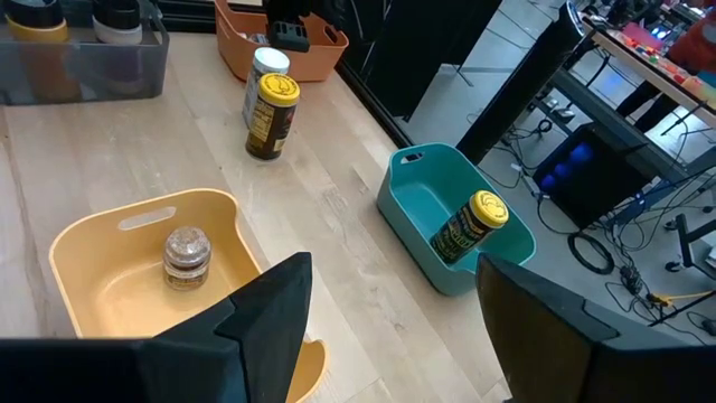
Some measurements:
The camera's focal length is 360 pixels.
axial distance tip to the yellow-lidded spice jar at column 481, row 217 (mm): 296
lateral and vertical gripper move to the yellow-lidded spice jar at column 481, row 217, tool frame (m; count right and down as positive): [+0.131, +0.109]
